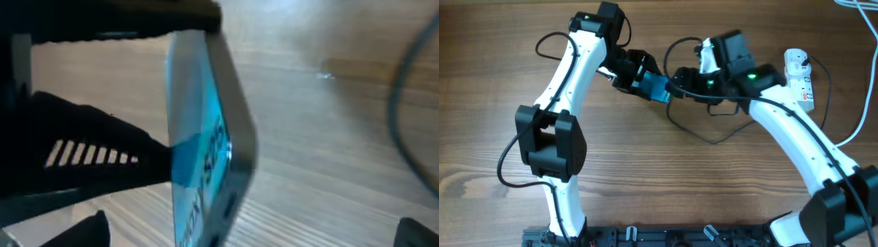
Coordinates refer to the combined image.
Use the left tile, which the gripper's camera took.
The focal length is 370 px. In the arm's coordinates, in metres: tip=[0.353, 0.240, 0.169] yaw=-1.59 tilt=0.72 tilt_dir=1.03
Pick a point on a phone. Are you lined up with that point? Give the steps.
Phone: at (215, 152)
Where the gripper would land, going straight down: (418, 134)
Offset right in the picture ≈ -0.005 m
Offset up in the picture ≈ 0.023 m, ignoring height (the point only appears below the landing spot because of the viewpoint)
Picture right, in the arm's axes = (cos(yaw), sin(yaw)) = (cos(-1.59), sin(-1.59)) = (-0.019, -1.000)
Picture up, in the arm's axes = (-sin(yaw), cos(yaw)) = (1.000, -0.019)
Move = offset right · picture right + offset up · picture up = -0.005 · (-0.019, -1.000) + 0.023 · (1.000, -0.019) = (0.023, 0.005) m
Goal = tip + move = (0.353, 0.240) + (0.023, 0.005) = (0.376, 0.245) m
Distance to move = √(0.023² + 0.005²) = 0.024 m
Lined up (within 0.02 m)? 0.024 ≥ 0.02, so no
